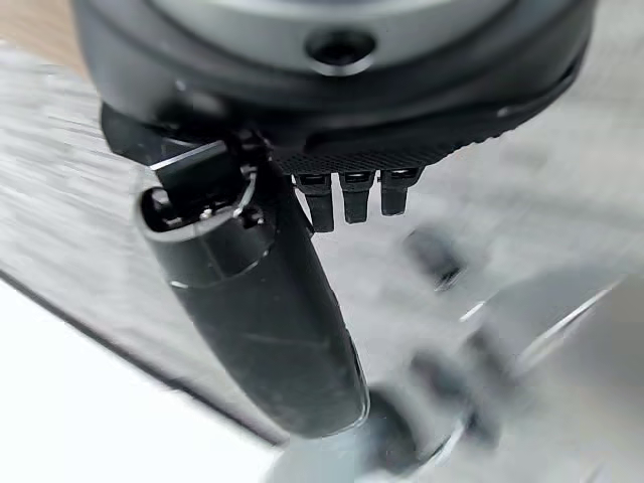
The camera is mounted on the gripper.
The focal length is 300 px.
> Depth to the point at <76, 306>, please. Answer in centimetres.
Around 121.4 centimetres
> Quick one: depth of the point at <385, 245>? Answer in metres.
Around 0.645 metres
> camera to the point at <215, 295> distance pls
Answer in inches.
Around 2.5 inches
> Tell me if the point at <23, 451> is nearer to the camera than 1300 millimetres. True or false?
True
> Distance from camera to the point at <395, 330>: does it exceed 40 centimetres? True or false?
True
